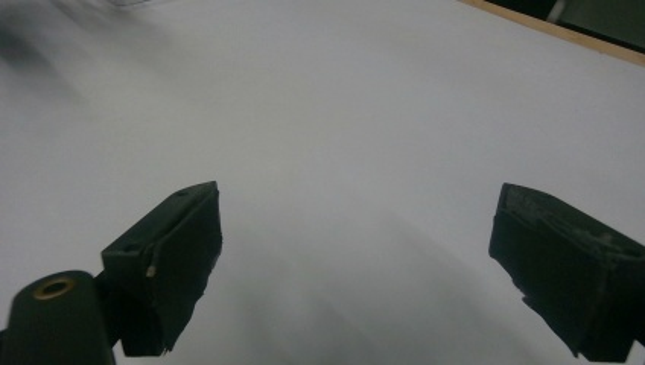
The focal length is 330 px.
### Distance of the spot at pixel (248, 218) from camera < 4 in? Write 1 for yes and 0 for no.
0

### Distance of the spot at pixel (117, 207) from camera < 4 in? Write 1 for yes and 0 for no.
0

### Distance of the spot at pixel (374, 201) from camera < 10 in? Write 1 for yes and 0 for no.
1

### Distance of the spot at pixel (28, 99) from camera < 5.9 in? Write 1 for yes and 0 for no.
0

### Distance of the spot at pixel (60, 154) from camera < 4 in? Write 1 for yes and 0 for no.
0

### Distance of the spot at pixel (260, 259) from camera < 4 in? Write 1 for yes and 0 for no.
0

